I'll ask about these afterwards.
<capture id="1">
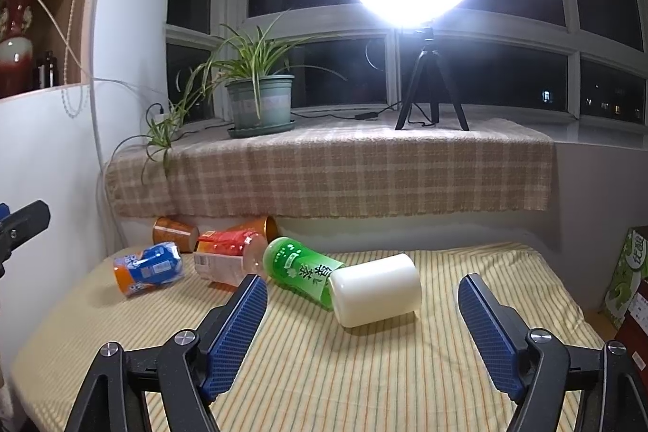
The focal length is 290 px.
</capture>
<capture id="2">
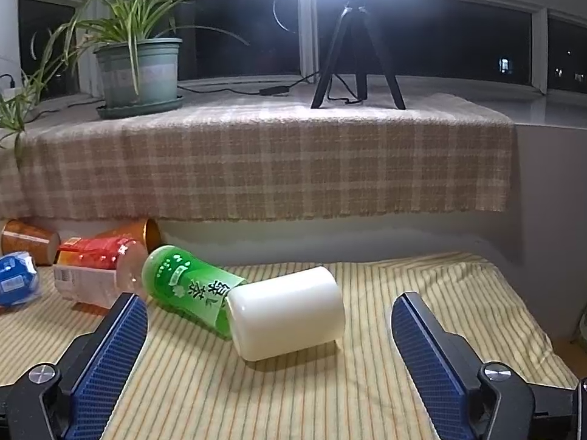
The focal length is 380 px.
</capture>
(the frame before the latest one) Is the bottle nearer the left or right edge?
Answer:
Left
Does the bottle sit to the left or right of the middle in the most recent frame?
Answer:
Left
